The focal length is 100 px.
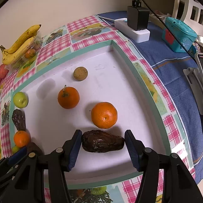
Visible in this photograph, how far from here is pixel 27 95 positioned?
194 millimetres

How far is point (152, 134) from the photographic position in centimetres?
12.3

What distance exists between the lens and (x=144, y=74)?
0.537 feet

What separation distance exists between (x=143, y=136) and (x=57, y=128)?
14.2 cm

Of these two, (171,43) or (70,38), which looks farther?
(70,38)

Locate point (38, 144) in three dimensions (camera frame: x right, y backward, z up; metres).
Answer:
(-0.127, -0.146, -0.085)

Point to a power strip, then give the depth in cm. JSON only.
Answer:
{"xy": [132, 29], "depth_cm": 18.4}

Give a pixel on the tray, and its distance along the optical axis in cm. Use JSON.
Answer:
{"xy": [124, 86], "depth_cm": 15.8}

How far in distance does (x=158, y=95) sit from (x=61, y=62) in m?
0.202

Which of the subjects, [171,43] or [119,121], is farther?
[171,43]

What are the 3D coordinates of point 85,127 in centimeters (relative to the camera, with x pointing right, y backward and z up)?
(-2.6, -14.4, -4.0)

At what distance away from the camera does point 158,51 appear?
0.581ft

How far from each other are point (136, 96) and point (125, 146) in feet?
0.265

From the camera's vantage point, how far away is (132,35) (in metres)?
0.192

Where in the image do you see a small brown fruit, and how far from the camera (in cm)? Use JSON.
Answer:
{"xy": [80, 73], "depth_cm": 15.7}

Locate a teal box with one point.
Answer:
(179, 36)

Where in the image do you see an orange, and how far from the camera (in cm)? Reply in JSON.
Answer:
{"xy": [104, 115], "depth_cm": 11.7}

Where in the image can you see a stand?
[195,88]

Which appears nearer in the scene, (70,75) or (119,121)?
(119,121)

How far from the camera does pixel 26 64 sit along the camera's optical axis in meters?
0.250

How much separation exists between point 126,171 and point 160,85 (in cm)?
15.5

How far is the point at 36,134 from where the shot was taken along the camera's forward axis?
0.154 meters

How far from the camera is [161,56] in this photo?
16.9 centimetres
